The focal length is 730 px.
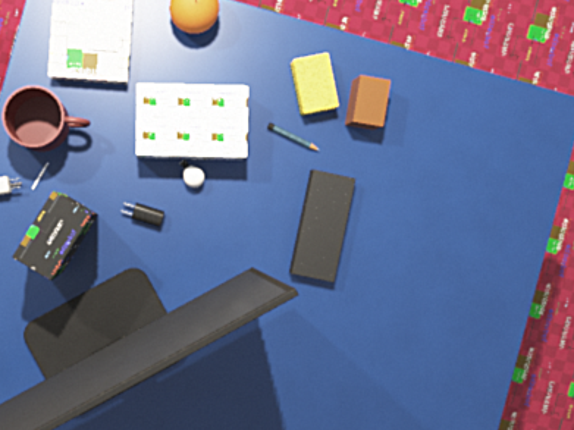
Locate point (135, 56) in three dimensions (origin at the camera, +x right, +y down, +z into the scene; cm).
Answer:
(-24.1, -25.4, 114.8)

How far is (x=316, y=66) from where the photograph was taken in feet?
3.838

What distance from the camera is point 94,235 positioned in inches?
44.70

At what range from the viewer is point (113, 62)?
111.4cm

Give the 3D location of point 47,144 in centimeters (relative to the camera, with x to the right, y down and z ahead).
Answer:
(-35.4, -10.6, 105.0)

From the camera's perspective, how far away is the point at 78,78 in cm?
112.2

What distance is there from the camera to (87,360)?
3.297ft

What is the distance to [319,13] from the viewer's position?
1.937m

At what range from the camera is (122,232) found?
1144mm

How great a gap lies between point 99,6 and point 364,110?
1.459ft

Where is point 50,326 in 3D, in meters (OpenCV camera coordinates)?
(-0.371, 0.177, 1.112)

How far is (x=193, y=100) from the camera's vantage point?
3.624 ft

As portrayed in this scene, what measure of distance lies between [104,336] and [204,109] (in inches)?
15.37

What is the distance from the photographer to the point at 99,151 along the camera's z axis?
1137 mm
